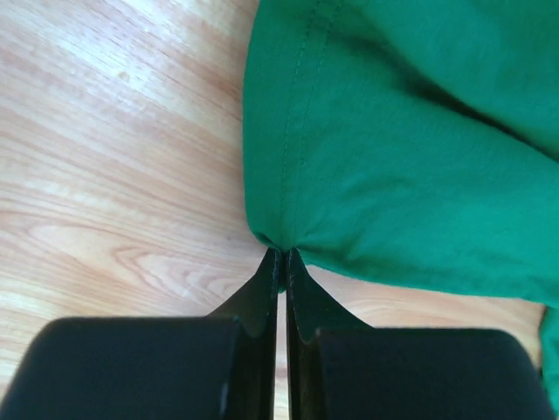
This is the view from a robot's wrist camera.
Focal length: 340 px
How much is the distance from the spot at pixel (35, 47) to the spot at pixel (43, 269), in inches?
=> 3.5 inches
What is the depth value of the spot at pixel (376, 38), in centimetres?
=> 10.6 centimetres
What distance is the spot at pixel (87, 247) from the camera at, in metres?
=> 0.136 metres
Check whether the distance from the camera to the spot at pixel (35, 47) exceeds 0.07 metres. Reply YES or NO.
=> YES
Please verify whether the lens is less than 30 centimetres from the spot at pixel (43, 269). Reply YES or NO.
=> YES
